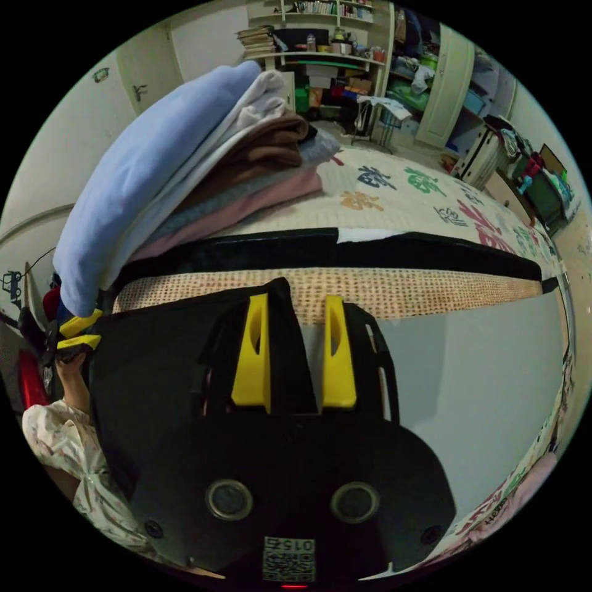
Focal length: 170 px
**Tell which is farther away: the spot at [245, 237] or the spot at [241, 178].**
The spot at [245, 237]

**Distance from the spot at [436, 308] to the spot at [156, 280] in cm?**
Approx. 51.0 centimetres

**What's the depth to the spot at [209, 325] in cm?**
Approx. 23.4 centimetres

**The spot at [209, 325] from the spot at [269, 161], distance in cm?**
Approx. 26.0 centimetres

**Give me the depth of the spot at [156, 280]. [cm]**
Approx. 27.8 centimetres

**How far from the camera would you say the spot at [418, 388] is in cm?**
Approx. 18.7 centimetres

